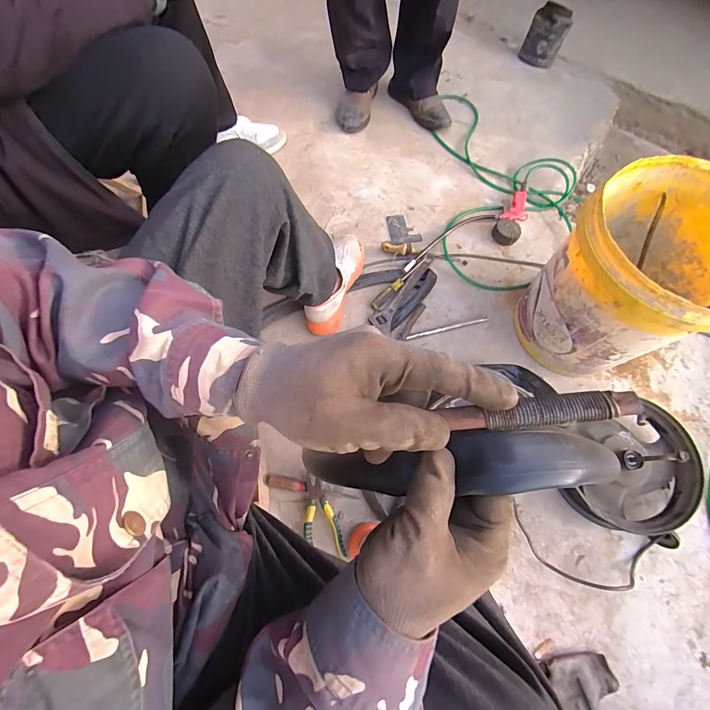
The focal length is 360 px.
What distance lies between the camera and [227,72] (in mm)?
1204

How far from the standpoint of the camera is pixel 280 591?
34.3 centimetres

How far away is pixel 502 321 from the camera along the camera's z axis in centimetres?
90.9

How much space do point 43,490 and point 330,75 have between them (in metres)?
1.41

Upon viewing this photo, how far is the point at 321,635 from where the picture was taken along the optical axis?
234 mm

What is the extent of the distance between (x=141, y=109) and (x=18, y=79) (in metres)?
0.14

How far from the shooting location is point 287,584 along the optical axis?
0.35 meters

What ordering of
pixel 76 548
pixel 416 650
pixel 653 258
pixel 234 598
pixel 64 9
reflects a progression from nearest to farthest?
pixel 76 548 < pixel 416 650 < pixel 234 598 < pixel 64 9 < pixel 653 258

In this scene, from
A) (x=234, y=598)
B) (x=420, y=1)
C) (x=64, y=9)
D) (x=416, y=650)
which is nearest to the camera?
(x=416, y=650)

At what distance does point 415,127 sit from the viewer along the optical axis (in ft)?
3.83

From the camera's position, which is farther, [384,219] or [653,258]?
[384,219]

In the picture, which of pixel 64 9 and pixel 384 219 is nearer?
pixel 64 9

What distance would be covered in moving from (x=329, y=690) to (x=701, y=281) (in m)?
0.90

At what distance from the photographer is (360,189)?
3.371 ft

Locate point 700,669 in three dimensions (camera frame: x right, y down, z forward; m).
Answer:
(0.638, 0.583, 0.665)

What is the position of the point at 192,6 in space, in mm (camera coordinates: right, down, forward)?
(-290, -622, 642)

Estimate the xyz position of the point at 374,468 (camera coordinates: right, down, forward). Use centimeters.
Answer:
(1.5, 8.5, 26.9)

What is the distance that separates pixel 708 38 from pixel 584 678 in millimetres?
2168

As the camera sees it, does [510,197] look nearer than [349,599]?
No

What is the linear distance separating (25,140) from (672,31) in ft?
7.28

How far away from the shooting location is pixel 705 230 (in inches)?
26.03

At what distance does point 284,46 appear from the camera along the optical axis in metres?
1.24

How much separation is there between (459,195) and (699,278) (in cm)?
58.5
